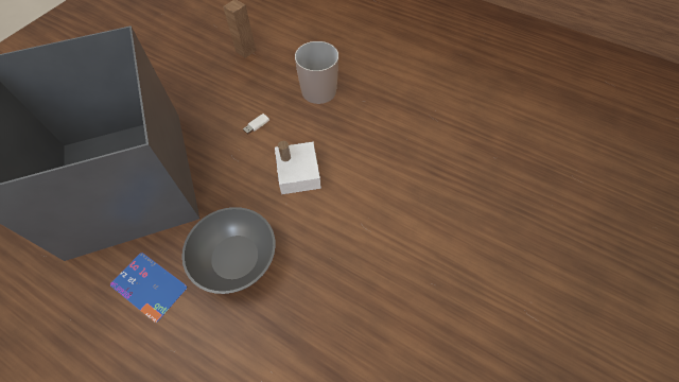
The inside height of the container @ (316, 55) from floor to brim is 6.9 centimeters.
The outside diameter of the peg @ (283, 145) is 1.5 centimeters.
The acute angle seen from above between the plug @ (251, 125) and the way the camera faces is 45 deg.
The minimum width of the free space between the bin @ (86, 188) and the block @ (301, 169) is 11.9 centimeters.
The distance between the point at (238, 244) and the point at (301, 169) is 13.6 centimeters.
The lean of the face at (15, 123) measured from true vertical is 0 deg.
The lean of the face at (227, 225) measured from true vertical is 43 deg.
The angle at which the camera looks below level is 59 deg.
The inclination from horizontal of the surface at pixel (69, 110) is 90 deg.
